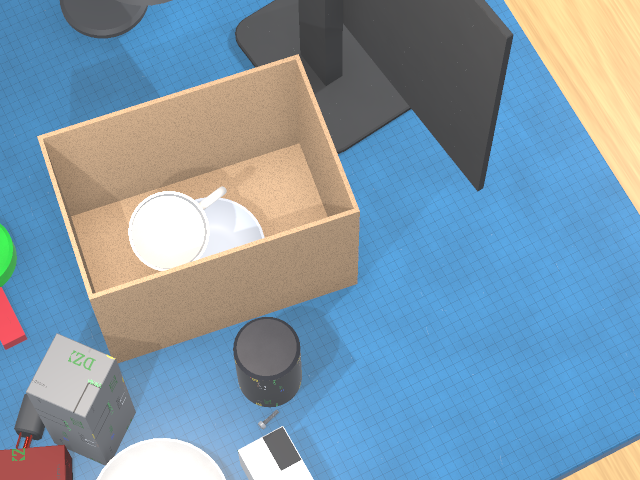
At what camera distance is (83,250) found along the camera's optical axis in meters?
2.065

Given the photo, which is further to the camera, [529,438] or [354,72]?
[354,72]

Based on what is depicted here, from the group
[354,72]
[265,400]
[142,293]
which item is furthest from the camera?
[354,72]

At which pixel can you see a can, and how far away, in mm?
[268,361], 1899 mm

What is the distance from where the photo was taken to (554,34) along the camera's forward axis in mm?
2877

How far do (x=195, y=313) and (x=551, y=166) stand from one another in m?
0.479

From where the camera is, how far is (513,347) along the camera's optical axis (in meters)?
2.018

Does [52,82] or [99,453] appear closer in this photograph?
[99,453]

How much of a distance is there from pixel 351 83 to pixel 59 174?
1.287 ft

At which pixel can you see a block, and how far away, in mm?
(9, 324), 2016 mm

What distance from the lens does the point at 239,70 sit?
2.157 meters

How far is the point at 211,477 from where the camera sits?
1.942 metres

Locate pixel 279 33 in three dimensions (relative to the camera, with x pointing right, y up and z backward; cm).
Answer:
(-5.1, 25.8, -216.5)

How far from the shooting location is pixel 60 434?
1917mm

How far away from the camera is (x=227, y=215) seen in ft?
6.776

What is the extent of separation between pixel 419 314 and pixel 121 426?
14.60 inches

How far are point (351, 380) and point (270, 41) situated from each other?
0.449 meters

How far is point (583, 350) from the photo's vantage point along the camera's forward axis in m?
2.016

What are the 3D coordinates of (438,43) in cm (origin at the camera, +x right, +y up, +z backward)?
(12.2, 20.2, -178.1)
